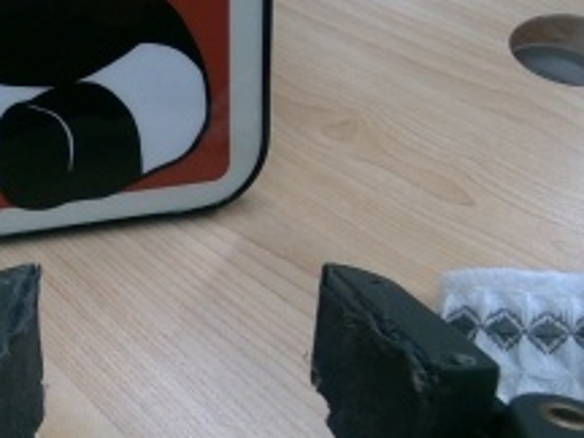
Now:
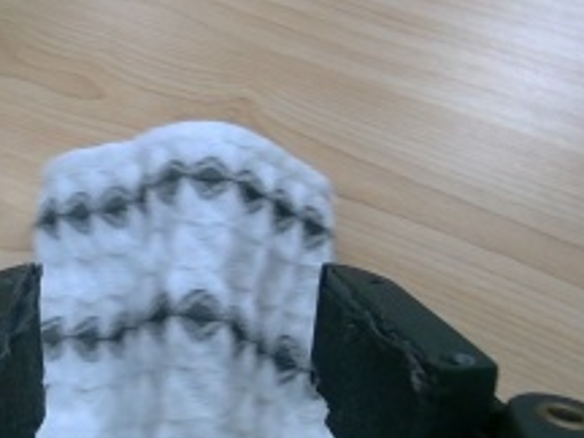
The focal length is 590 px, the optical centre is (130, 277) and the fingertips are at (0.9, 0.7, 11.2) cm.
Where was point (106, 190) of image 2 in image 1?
[539, 315]
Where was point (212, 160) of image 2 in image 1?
out of view
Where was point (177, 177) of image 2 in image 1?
out of view
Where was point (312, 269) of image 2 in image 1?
out of view
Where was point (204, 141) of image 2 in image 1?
out of view
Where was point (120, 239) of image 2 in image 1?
[547, 365]
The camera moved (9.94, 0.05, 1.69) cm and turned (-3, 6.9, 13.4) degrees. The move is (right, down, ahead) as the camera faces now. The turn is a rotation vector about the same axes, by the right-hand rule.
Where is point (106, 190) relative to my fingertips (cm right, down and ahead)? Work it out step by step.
Match in image 1: (539, 315)
Lens distortion: small
With the camera's turn undone = (539, 315) rotated by (3, -6.9, -13.4) degrees = (437, 201)
Disparity in x = 437 - 106 = 331 px
Pixels from centre = 437 - 130 = 307 px
Depth = (focal length * move right - pixels from centre * move ahead) / disparity = (590 * 9.94 - 307 * 1.69) / 331 = (5864.6 - 518.83) / 331 = 5345.77 / 331 = 16.2 cm
Right of the camera = (x - centre x) * depth / focal length = (106 - 130) * 16.2 / 590 = -0.7 cm
Down from the camera = (y - centre y) * depth / focal length = (190 - 277) * 16.2 / 590 = -2.4 cm
From the fingertips = (right, down, depth) - fingertips = (-0.7, -2.4, 16.2) - (0.9, 0.7, 11.2) = (-1.6, -3.1, 5.0) cm
Would the fingertips close on that exact spot? no
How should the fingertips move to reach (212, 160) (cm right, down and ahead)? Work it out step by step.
Match in image 1: out of view, so can't triangulate
Estimated depth ≈ 14.2 cm
Right of the camera = (x - centre x) * depth / focal length = (212 - 130) * 14.2 / 590 = 2.0 cm
Down from the camera = (y - centre y) * depth / focal length = (160 - 277) * 14.2 / 590 = -2.8 cm
From the fingertips = (right, down, depth) - fingertips = (2.0, -2.8, 14.2) - (0.9, 0.7, 11.2) = (1.1, -3.5, 3.0) cm
Would the fingertips close on that exact spot? no
